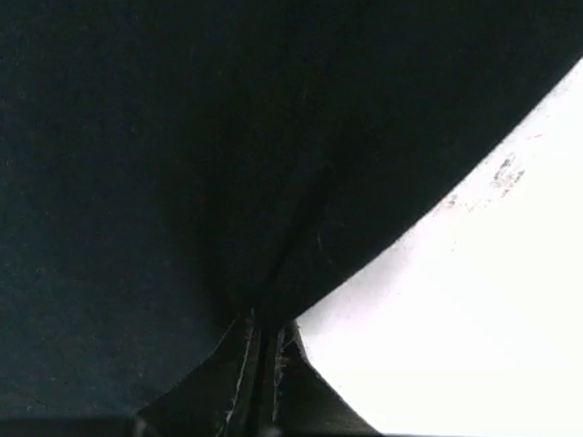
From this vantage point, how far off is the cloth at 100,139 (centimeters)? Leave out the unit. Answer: 11.6
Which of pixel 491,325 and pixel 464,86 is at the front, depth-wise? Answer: pixel 464,86
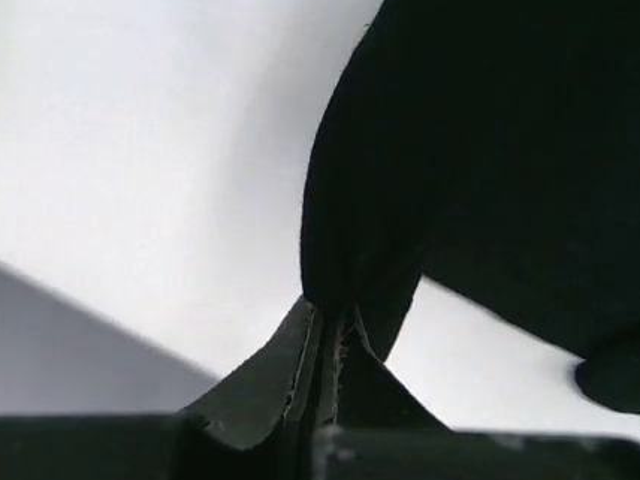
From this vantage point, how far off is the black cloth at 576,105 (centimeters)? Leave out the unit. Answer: 14.6
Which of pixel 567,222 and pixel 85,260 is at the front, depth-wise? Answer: pixel 567,222
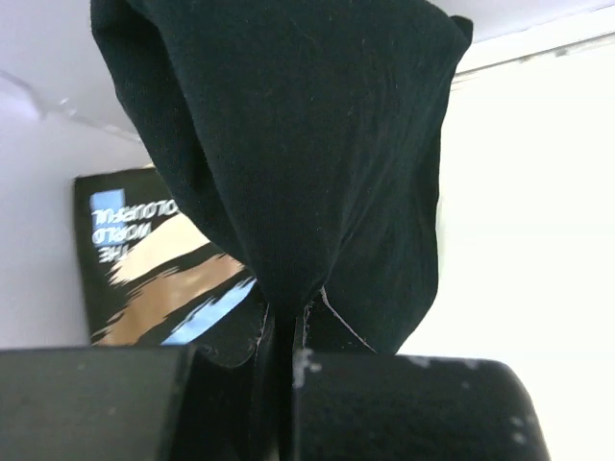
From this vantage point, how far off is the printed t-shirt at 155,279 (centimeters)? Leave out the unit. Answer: 32.8
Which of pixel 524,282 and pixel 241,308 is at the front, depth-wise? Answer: pixel 241,308
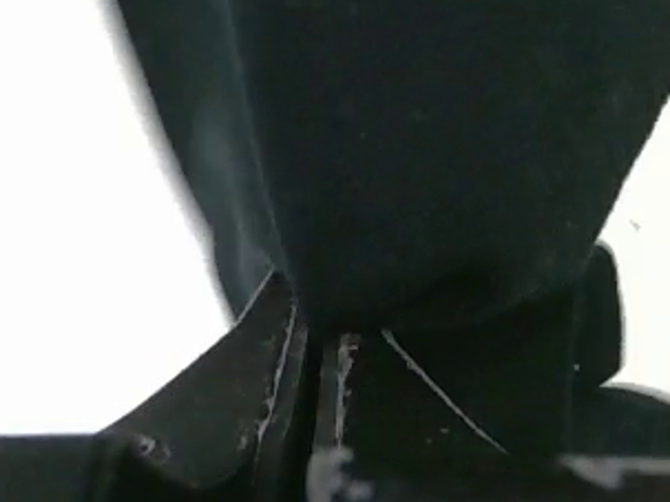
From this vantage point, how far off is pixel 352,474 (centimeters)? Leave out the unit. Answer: 3.5
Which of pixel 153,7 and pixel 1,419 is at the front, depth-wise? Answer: pixel 153,7
